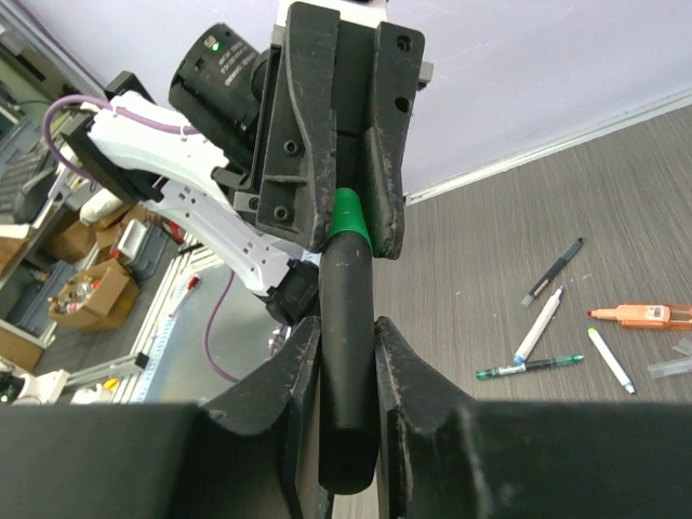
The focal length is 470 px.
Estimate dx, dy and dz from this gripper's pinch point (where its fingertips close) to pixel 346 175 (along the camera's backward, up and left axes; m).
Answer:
(-0.041, 0.054, -0.001)

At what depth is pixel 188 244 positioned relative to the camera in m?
1.243

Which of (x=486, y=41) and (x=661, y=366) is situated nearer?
(x=661, y=366)

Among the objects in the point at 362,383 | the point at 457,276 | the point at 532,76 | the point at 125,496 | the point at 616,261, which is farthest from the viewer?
the point at 532,76

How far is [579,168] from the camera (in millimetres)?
673

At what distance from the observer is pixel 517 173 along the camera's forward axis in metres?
0.739

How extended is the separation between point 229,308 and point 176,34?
50.0 cm

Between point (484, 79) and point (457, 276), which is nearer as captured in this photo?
point (457, 276)

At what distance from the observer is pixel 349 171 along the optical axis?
7.56 inches

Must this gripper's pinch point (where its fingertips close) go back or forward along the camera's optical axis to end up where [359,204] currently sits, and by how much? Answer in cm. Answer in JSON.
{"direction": "forward", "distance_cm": 2.0}

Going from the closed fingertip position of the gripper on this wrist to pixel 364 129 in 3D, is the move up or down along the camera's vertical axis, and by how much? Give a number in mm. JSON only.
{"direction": "up", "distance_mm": 75}

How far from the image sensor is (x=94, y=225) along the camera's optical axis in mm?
3688

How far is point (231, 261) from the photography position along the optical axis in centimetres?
62.5

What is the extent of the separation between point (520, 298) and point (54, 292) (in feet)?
13.073

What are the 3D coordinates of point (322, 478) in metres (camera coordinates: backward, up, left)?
(-0.108, -0.051, 0.005)

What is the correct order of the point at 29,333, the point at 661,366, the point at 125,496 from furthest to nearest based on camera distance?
the point at 29,333 → the point at 661,366 → the point at 125,496

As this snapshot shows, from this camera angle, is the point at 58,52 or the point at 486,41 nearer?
the point at 486,41

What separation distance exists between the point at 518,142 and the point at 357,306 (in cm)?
78.7

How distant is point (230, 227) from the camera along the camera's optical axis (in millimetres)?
602

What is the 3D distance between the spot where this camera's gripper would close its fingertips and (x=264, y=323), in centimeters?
72.4

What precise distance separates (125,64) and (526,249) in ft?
2.320

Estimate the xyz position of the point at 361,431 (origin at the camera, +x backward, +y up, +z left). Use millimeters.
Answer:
(-103, -38, -4)

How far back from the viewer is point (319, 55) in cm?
19.7

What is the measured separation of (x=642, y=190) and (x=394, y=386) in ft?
2.094

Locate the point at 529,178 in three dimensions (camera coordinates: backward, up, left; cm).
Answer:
(-71.6, 12.4, -28.3)

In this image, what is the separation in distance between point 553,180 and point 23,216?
819mm

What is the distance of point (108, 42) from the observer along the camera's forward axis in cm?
76.4
